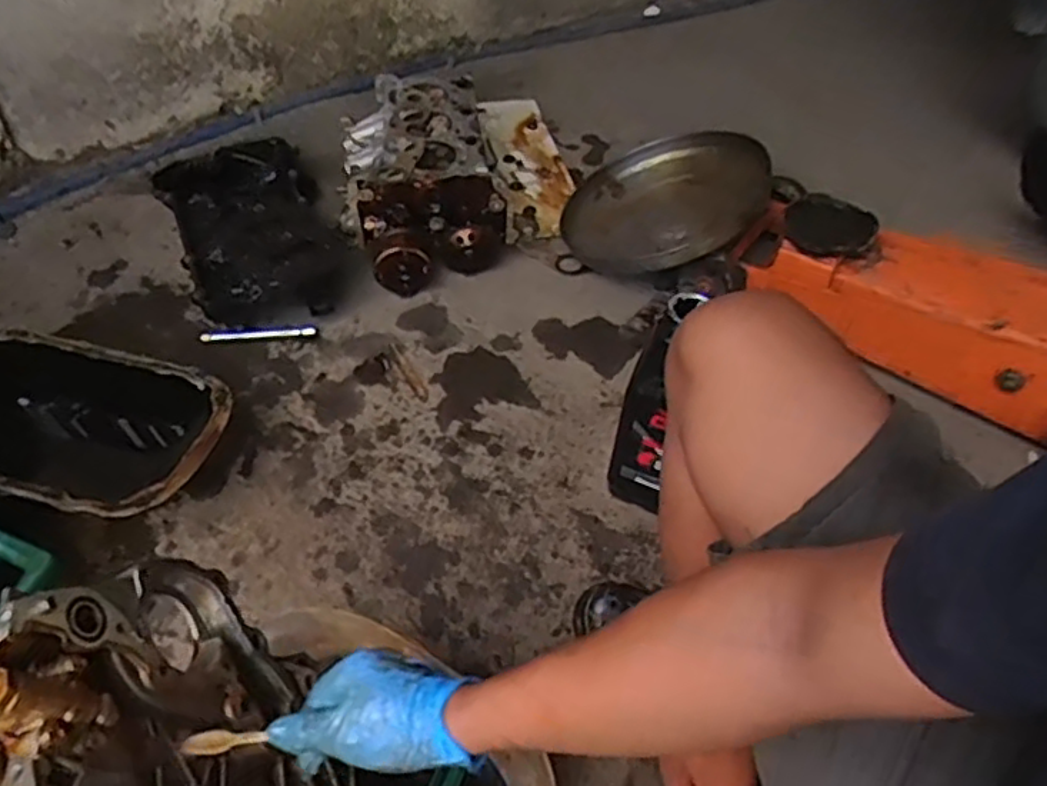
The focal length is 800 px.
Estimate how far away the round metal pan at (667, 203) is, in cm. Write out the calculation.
Opposite edges: (563, 241), (770, 156)
Actual size ≈ 34.7 cm
Size in the image = √((770 - 563)² + (241 - 156)²) = 224 px
Depth = focal length × actual size / size in the image = 800 × 34.7 / 224 = 123.9 cm
